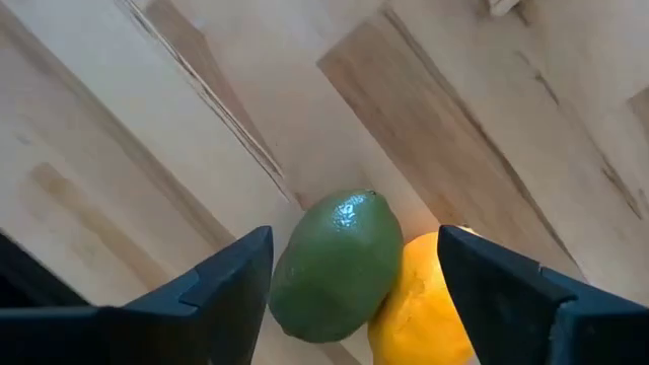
- Looking at the image, how far left or right of the fingertips is the green lime seen at (335, 266) in millimeters?
- 9 millimeters left.
- offset fingertips→the lemon seen at (421, 305), gripper frame, all three axes
Measure in millimeters.
- 27 millimeters right, then 40 millimeters down, then 15 millimeters forward.
- Up-down offset from the TCP line to the green lime seen at (335, 266), per the wrist camera in millimeters?
- 18 millimeters down.
